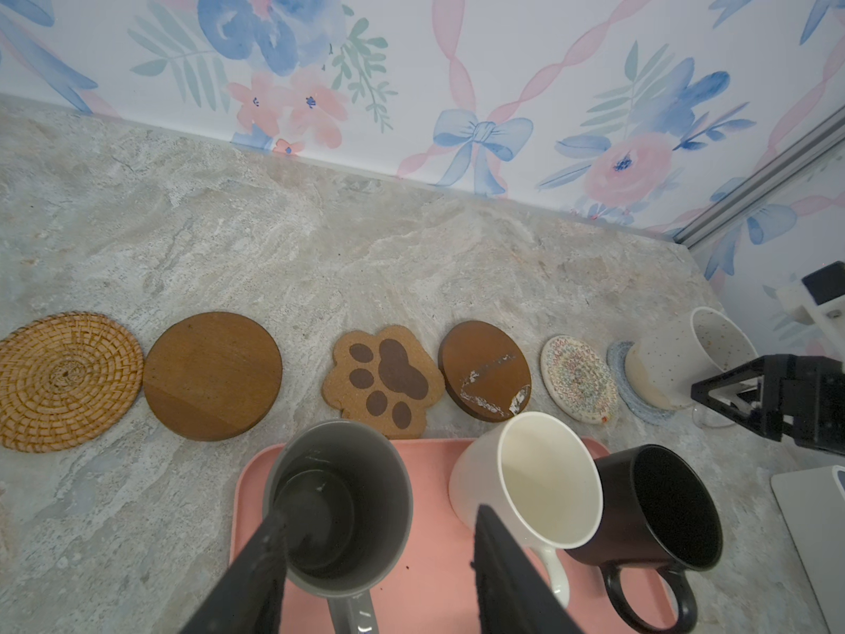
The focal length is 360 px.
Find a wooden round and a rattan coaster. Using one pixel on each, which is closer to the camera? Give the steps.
Wooden round: at (212, 368), depth ~ 30.0 cm
Rattan coaster: at (57, 379), depth ~ 26.9 cm
Comparison: 26.9 < 30.0
Closer: rattan coaster
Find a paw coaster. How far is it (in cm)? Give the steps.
Position in the image: (384, 379)
Edges: (333, 353), (437, 400)
Size in pixels = sqrt((437 - 333)**2 + (400 - 353)**2) = 114 px
Actual size ~ 11.1 cm
Depth = focal length * actual size / size in pixels = 360 * 11.1 / 114 = 35.1 cm
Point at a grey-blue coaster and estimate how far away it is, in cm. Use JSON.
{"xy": [652, 415], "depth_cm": 42.1}
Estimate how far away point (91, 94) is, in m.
0.41
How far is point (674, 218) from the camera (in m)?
0.65
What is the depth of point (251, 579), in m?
0.07
